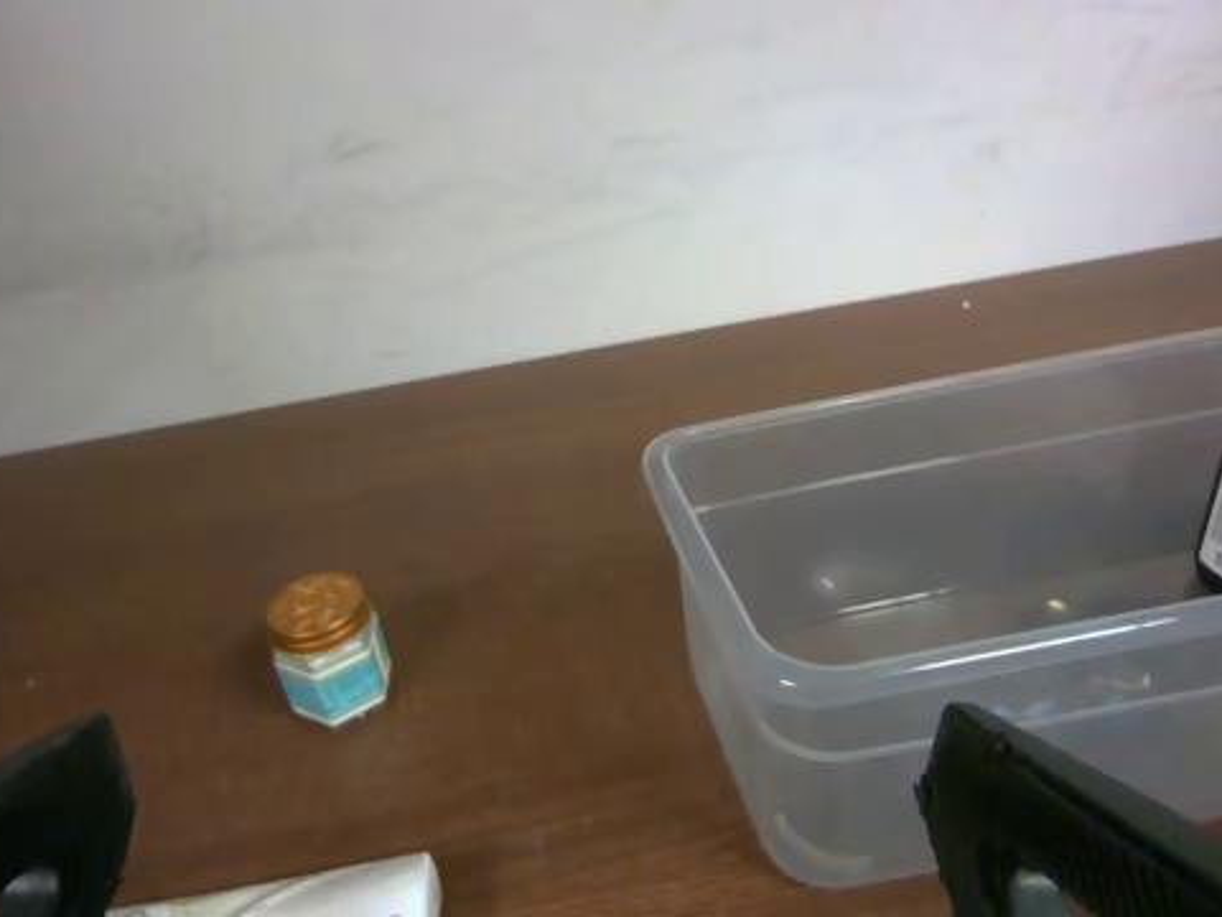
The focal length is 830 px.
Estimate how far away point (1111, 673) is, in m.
0.200
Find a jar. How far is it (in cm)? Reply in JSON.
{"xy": [332, 658], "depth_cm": 31.5}
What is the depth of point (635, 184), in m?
0.575
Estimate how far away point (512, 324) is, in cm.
61.2
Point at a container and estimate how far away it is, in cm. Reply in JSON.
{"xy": [935, 531], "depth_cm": 33.3}
